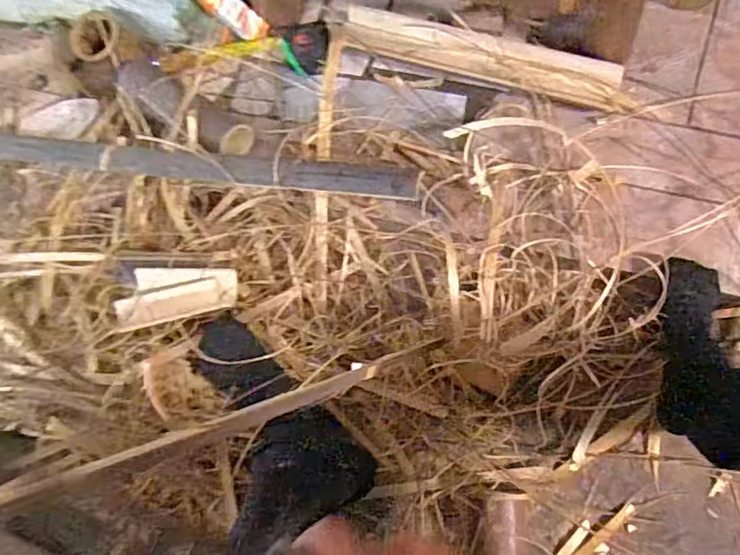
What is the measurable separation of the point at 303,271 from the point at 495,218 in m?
0.300

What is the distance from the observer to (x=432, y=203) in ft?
2.775

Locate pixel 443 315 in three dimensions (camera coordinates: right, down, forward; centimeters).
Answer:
(10.7, 5.5, 80.3)

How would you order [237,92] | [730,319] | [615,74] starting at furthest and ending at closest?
[237,92], [615,74], [730,319]

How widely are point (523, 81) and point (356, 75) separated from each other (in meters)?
0.272

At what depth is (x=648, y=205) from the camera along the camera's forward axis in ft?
2.522

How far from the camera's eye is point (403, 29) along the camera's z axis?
0.898 metres

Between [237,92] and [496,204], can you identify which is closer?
[496,204]

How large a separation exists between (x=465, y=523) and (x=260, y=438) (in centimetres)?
30.3

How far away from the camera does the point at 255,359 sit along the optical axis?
81.7 cm

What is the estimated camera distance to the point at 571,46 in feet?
2.744

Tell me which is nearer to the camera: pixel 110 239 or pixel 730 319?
pixel 730 319

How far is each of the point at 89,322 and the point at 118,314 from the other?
53mm

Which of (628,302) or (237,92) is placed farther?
(237,92)

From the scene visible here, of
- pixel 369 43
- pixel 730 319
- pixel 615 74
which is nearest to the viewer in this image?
pixel 730 319

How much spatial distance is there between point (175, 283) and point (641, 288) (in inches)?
26.10

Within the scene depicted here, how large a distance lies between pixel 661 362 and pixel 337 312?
18.55 inches

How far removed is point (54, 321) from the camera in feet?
3.070

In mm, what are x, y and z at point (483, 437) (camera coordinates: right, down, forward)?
(162, 229, 780)

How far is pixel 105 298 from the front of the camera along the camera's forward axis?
862 millimetres

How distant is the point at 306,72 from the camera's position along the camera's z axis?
960 mm

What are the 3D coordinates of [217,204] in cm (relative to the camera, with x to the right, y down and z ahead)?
(-23.6, -11.4, 94.8)

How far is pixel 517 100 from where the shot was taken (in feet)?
2.787
